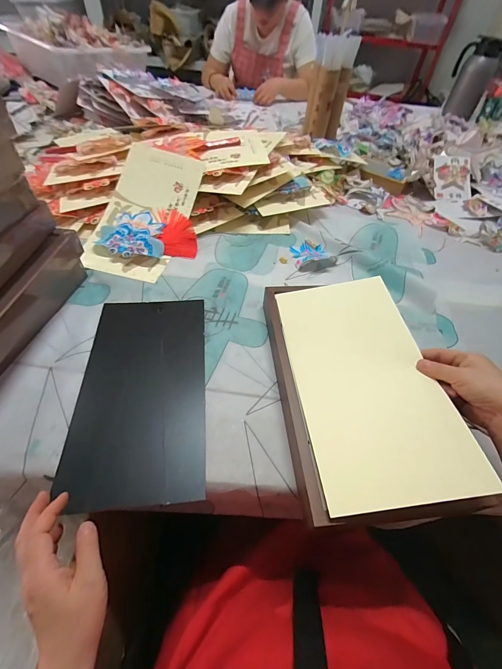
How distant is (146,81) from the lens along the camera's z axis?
1.008 meters

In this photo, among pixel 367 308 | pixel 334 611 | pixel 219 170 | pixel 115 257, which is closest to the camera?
pixel 334 611

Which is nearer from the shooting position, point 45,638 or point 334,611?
point 45,638

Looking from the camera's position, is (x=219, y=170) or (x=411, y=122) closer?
(x=219, y=170)

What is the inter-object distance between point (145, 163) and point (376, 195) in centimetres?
62.1

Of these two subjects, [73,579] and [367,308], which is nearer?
[73,579]

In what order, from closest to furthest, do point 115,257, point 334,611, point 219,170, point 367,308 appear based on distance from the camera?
1. point 334,611
2. point 367,308
3. point 115,257
4. point 219,170

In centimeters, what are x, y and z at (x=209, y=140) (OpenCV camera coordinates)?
(-10.1, -46.8, 73.0)

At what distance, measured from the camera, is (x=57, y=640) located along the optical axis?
245 mm

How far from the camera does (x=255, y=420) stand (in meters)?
0.408

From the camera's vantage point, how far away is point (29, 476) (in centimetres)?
35.5

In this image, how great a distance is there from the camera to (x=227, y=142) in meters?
0.727

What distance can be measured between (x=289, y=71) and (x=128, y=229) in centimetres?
150.2

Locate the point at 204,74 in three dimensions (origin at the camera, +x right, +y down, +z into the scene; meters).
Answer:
(-0.241, -1.354, 1.578)

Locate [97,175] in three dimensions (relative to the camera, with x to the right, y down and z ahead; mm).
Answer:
(-360, -372, 712)

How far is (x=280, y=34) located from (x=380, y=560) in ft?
6.656

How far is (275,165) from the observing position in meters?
0.728

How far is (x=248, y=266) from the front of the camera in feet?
2.060

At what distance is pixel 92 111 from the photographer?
1.009 m

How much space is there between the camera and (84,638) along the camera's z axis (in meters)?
0.251

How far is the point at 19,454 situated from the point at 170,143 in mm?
699

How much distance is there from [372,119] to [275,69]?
60.2 cm

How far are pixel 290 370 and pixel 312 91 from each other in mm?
949
